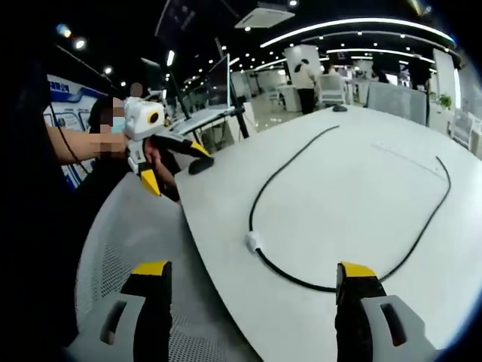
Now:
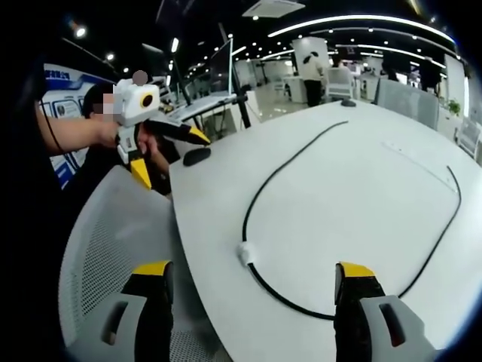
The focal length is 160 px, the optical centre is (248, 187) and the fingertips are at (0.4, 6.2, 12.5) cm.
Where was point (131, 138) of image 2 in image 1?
[140, 151]
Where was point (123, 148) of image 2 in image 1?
[133, 160]
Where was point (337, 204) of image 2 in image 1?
[332, 201]
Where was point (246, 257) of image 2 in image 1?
[254, 244]
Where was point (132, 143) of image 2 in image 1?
[141, 156]
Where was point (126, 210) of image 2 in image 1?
[139, 214]
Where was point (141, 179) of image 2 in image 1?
[151, 188]
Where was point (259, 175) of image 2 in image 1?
[259, 179]
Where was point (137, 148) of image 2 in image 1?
[146, 160]
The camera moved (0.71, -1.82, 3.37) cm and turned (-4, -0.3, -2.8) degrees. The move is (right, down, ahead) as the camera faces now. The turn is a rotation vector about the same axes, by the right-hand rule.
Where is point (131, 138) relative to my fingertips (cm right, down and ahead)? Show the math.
Same point in image 1: (140, 151)
Lens distortion: too large to triangulate
Estimated depth: about 19.6 cm
Right of the camera: about -18.8 cm
Down from the camera: about -7.9 cm
Offset = (right, down, depth) - fingertips = (-18.8, -7.9, 19.6) - (0.4, 6.2, 12.5) = (-19.2, -14.1, 7.1) cm
Between the fingers? no
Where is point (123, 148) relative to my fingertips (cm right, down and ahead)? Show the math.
Same point in image 1: (133, 160)
Lens distortion: too large to triangulate
Estimated depth: about 18.0 cm
Right of the camera: about -18.9 cm
Down from the camera: about -5.9 cm
Offset = (right, down, depth) - fingertips = (-18.9, -5.9, 18.0) - (0.4, 6.2, 12.5) = (-19.3, -12.1, 5.5) cm
Between the fingers? no
